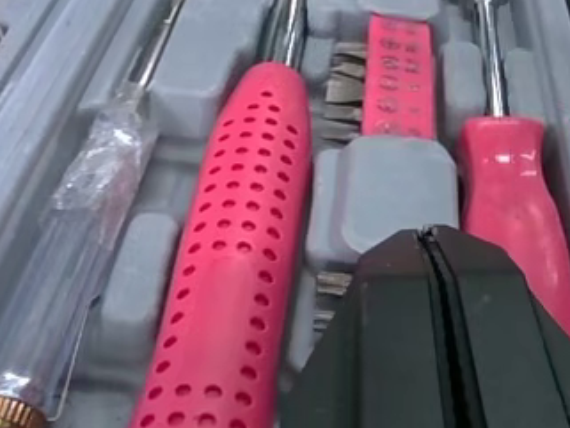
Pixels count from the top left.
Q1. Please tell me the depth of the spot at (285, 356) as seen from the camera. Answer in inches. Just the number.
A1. 4.8

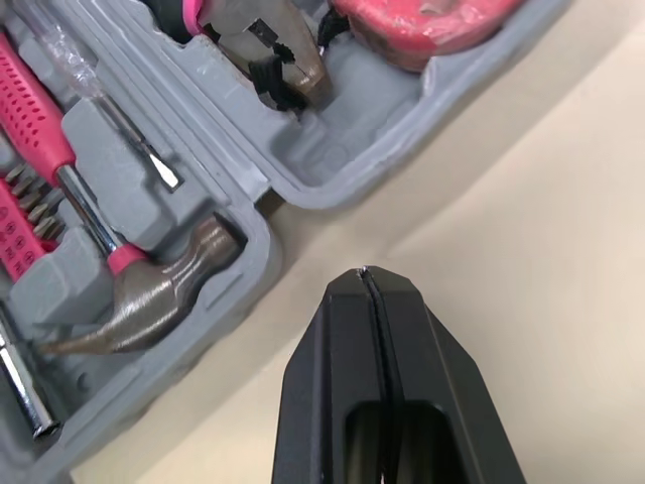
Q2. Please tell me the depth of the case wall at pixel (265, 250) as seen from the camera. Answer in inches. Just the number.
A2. 4.6

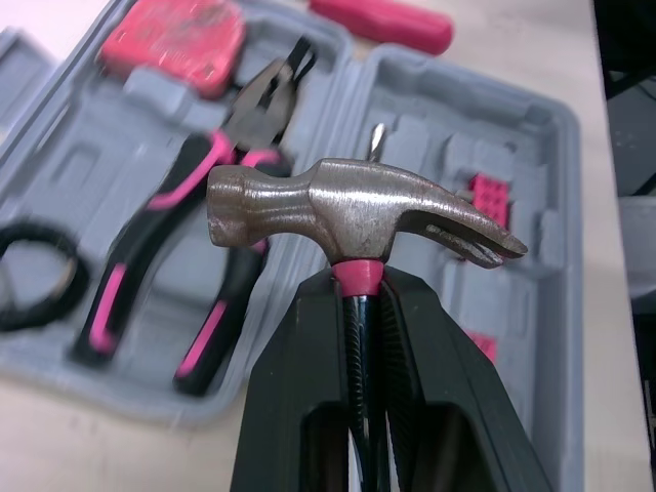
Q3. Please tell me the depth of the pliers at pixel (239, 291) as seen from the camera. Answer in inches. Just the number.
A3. 6.3

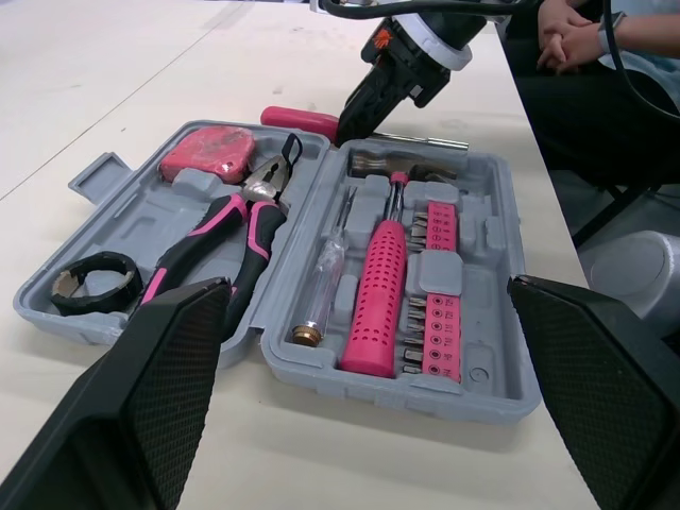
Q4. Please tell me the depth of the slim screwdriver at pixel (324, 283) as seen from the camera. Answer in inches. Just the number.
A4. 8.6

